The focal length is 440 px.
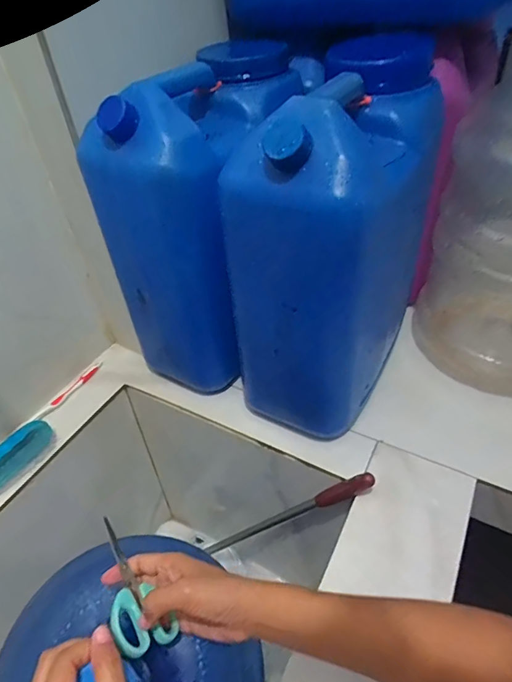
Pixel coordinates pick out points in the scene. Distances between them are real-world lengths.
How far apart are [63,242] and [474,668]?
26.03 inches

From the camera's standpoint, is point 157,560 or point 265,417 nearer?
point 157,560

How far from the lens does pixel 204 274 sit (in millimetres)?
524

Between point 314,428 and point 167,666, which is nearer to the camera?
point 167,666

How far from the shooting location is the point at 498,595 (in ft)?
2.207

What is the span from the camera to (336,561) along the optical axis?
22.85 inches

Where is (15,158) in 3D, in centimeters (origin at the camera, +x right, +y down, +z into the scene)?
(-30.2, -22.8, 55.0)

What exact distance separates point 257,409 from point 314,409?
0.103 m

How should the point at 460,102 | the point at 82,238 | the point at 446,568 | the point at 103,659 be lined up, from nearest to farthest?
the point at 103,659
the point at 446,568
the point at 460,102
the point at 82,238

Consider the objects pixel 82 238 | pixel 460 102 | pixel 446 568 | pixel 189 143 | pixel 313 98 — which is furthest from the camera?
pixel 82 238

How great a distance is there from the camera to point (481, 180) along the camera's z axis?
0.524 meters

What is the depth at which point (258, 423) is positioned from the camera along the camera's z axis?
681 mm

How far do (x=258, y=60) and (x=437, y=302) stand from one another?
42.2 cm

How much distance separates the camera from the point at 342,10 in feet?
2.034

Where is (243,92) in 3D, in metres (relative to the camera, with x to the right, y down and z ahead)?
(-0.016, -0.313, 0.553)

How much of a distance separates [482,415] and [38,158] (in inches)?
28.49

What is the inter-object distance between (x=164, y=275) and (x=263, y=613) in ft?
1.233

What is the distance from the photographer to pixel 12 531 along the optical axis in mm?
900

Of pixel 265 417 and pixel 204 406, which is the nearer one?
pixel 265 417

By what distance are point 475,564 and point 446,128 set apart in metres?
0.626

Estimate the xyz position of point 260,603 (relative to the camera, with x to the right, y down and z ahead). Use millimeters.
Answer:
(4, 216, 362)

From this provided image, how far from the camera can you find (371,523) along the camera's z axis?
1.818 feet

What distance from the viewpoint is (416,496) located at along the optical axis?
1.847 ft
